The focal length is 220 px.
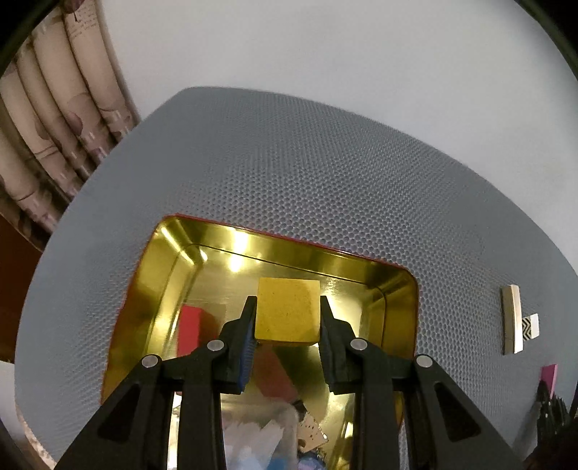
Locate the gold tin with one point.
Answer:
[379, 275]

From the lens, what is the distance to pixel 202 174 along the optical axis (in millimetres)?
217

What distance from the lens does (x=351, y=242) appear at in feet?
0.627

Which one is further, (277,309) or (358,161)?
(358,161)

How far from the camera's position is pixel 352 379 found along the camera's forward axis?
66 millimetres

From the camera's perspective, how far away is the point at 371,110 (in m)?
0.291

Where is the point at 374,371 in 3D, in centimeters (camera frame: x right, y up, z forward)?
(3.0, -4.3, 6.3)

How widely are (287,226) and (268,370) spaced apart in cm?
11.9

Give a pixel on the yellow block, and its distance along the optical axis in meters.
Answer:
(288, 314), 0.104 meters

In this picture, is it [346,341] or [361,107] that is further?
[361,107]

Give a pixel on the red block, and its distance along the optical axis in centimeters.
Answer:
(193, 327), 13.5 centimeters

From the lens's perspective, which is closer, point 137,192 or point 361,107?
point 137,192

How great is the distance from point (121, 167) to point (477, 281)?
1.499 feet

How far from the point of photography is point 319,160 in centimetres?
23.1

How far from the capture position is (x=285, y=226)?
0.640 feet

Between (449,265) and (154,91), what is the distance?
2.085 ft

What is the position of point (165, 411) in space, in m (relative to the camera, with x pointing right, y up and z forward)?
(-0.042, -0.057, 0.053)

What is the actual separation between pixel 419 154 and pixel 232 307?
298mm

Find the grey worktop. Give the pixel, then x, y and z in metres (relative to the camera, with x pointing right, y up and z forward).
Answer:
(289, 180), at (0.002, 0.065, 0.217)

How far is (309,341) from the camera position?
0.320ft

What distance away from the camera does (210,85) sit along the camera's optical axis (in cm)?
32.9
